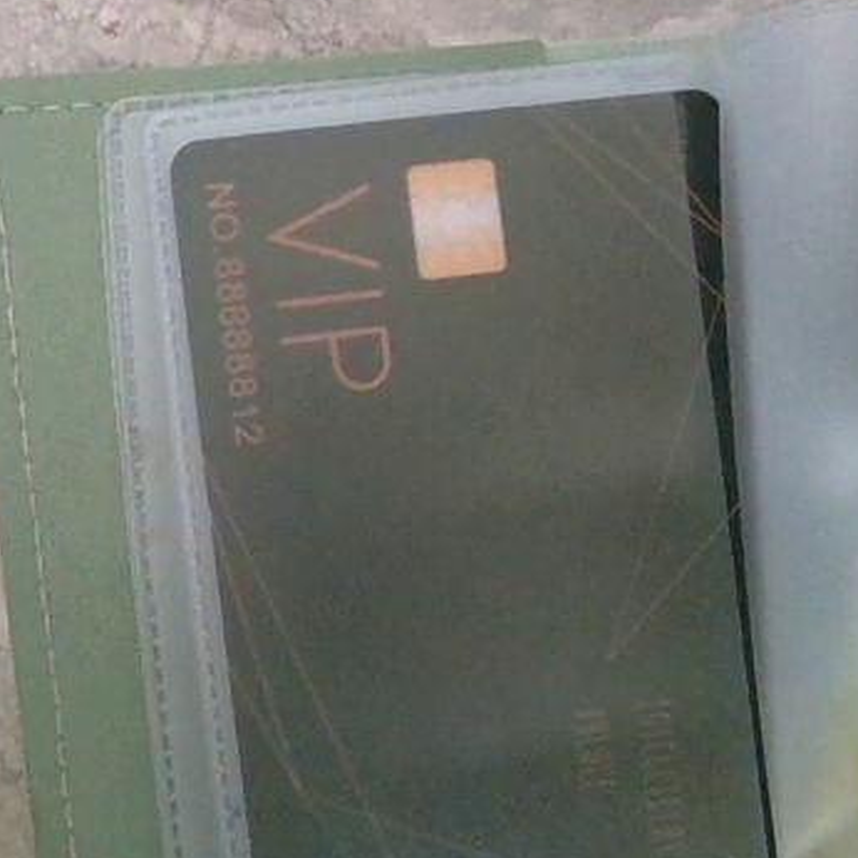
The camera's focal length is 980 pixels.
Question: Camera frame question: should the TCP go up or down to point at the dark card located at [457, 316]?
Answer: up

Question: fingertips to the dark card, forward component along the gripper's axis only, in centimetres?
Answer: 2.0

